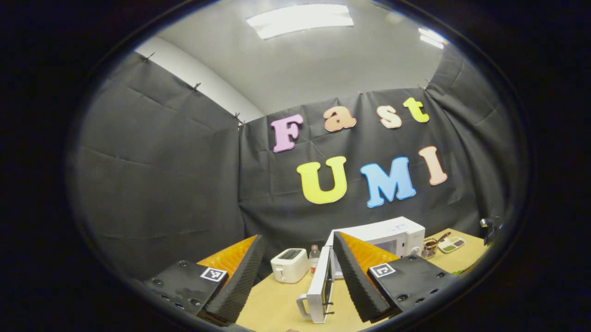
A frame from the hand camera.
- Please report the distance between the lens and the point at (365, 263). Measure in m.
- Maybe 0.075 m.
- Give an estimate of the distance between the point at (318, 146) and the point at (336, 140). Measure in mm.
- ~150 mm
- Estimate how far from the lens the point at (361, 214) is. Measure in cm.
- The point at (361, 214) sits about 84.4 cm away.
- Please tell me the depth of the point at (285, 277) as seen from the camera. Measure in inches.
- Close to 20.9 in.
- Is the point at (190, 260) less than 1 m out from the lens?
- Yes
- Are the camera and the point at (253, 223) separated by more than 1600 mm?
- No
